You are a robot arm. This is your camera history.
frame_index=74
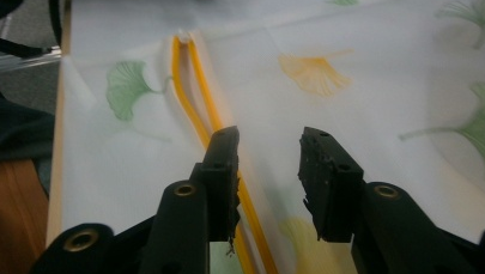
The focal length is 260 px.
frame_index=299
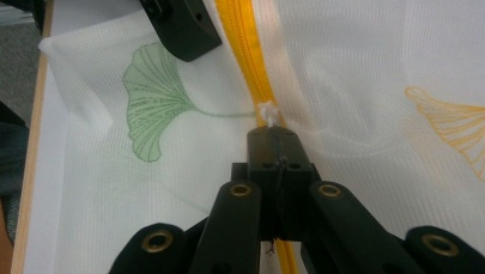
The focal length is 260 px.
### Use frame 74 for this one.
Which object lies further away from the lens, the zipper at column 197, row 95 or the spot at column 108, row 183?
The farther one is the zipper at column 197, row 95.

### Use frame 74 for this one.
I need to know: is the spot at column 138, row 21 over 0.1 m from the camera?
Yes

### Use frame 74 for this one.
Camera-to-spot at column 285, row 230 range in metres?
About 0.141 m.

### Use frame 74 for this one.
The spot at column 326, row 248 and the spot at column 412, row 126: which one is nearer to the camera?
Pretty sure it's the spot at column 326, row 248.

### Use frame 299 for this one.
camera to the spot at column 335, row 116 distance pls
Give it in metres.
The depth is 0.127 m.

